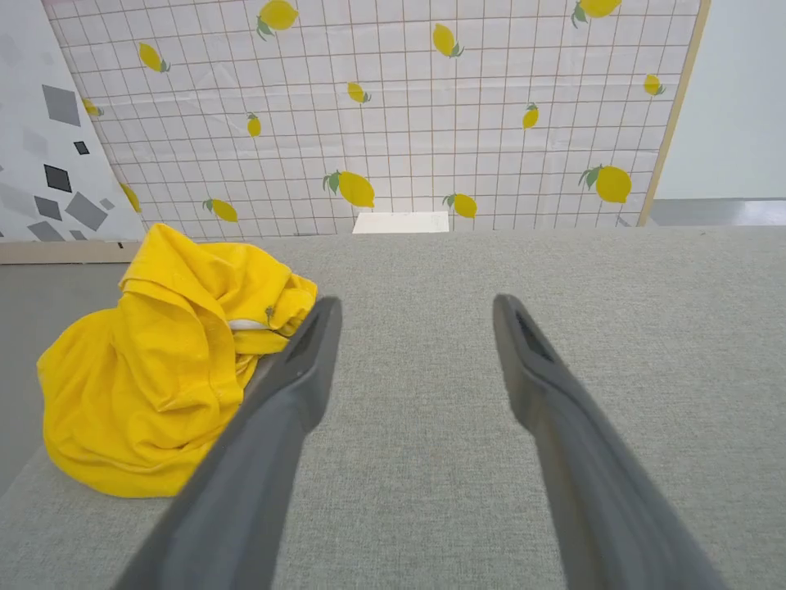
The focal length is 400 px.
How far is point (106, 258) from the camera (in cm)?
111.3
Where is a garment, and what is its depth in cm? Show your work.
Pixel: (146, 367)
Opposite edges: (72, 476), (240, 243)
Size in pixels = sqrt((240 - 72)**2 + (476 - 243)**2) = 287 px
Physical size ~ 17.1 cm
Distance = focal length * physical size / size in pixels = 400 * 17.1 / 287 = 23.8 cm
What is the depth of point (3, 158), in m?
0.935
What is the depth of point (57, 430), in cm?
22.4
